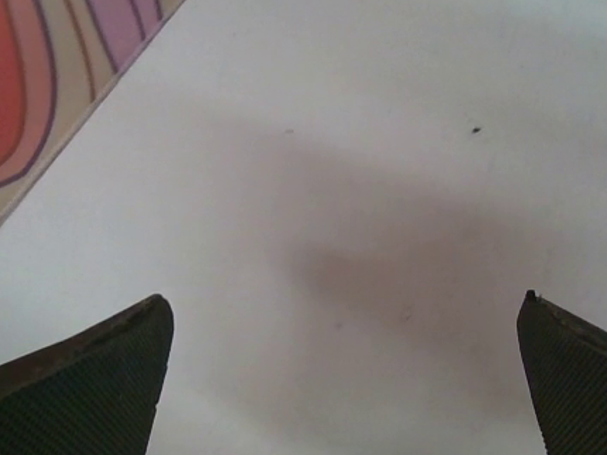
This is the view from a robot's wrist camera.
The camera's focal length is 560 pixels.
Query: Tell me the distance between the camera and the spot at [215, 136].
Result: 272 mm or so.
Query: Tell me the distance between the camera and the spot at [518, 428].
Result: 184 mm or so.
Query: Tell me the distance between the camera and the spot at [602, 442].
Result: 97 mm or so.
